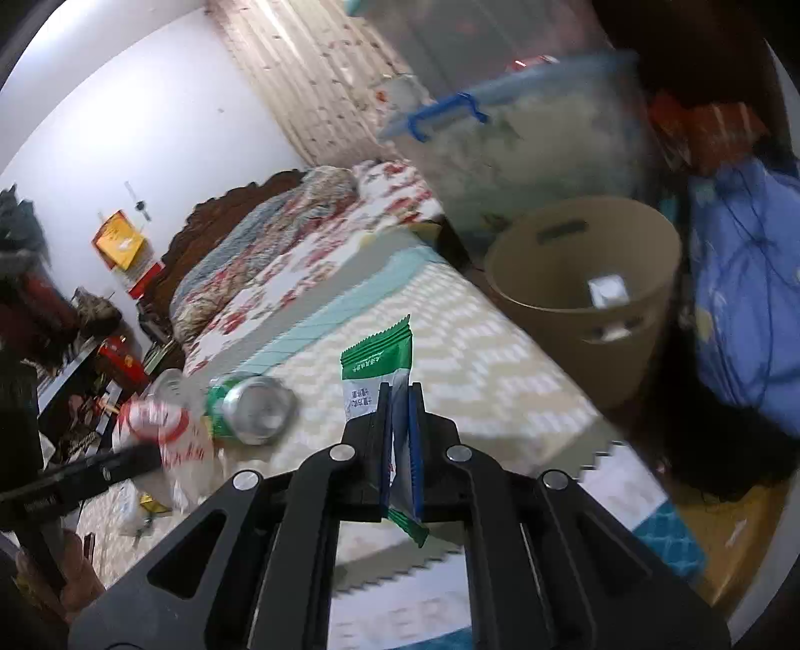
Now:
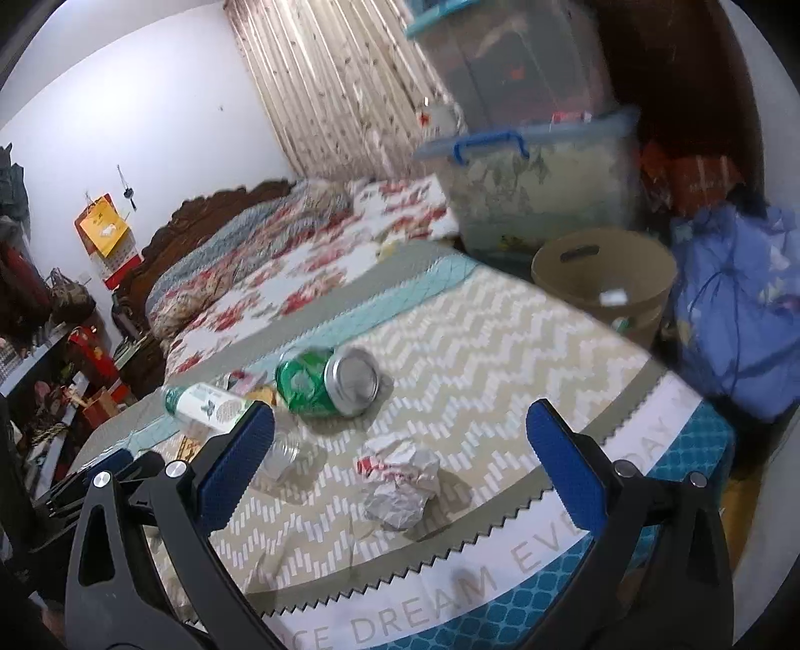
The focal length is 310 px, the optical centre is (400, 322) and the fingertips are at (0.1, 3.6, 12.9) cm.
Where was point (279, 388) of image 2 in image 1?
[208, 413]
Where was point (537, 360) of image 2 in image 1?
[440, 401]
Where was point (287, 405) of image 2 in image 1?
[211, 431]
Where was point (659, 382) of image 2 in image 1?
[606, 454]
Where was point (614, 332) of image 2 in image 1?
[553, 365]
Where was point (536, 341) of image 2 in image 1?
[447, 372]
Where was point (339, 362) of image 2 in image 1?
[235, 398]
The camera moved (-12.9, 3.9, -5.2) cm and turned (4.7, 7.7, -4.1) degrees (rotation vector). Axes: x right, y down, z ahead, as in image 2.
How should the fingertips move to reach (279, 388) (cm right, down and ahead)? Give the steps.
Match in image 1: (208, 413)
Lens distortion: too large to triangulate
Depth by eye ≈ 29.6 cm
Right of the camera ≈ -12.4 cm
Down from the camera ≈ 6.8 cm
From the fingertips = (right, down, depth) - fingertips = (-12.4, 6.8, 29.6) - (0.1, 3.6, 12.9) = (-12.5, 3.2, 16.7) cm
Would the fingertips close on that exact spot? no
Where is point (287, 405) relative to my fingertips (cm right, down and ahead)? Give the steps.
Match in image 1: (211, 431)
Lens distortion: too large to triangulate
Depth by eye ≈ 28.0 cm
Right of the camera ≈ -11.0 cm
Down from the camera ≈ 8.1 cm
From the fingertips = (right, down, depth) - fingertips = (-11.0, 8.1, 28.0) - (0.1, 3.6, 12.9) = (-11.1, 4.5, 15.1) cm
Would the fingertips close on that exact spot? no
